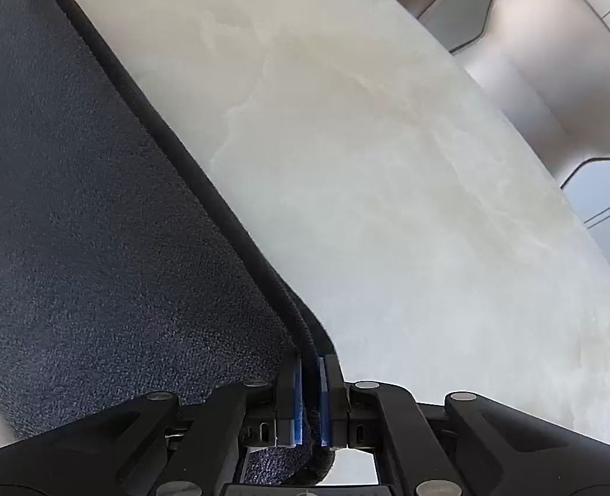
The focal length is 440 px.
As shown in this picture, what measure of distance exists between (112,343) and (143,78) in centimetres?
14.8

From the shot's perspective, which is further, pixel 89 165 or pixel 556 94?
pixel 556 94

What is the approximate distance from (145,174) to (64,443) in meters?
0.153

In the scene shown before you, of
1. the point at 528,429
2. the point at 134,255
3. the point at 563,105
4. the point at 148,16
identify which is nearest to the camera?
the point at 528,429

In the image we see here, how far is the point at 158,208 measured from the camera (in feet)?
0.634

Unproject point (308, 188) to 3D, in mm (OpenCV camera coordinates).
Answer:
(2, -33, 239)

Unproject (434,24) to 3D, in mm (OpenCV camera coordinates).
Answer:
(317, -554, 949)

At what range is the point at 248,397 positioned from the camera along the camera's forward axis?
0.095m

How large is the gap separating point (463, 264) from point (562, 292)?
0.405 feet

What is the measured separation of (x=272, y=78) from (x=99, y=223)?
0.498 ft

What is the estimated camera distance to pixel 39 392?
5.28 inches

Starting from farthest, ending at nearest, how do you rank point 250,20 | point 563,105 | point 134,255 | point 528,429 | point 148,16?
point 563,105
point 250,20
point 148,16
point 134,255
point 528,429

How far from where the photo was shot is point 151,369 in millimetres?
160

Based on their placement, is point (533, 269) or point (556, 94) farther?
point (556, 94)

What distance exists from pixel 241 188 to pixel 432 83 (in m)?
0.236

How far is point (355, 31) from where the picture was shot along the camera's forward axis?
0.346 m

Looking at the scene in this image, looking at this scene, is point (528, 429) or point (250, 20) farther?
point (250, 20)

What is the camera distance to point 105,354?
0.154 metres

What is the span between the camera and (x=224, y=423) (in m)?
0.078

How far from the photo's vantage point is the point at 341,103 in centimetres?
28.8

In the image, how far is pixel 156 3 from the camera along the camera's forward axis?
0.838 feet

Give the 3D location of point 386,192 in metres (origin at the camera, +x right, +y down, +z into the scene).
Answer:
(0.050, -0.034, 0.267)

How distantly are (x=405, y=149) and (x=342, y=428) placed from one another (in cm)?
23.9
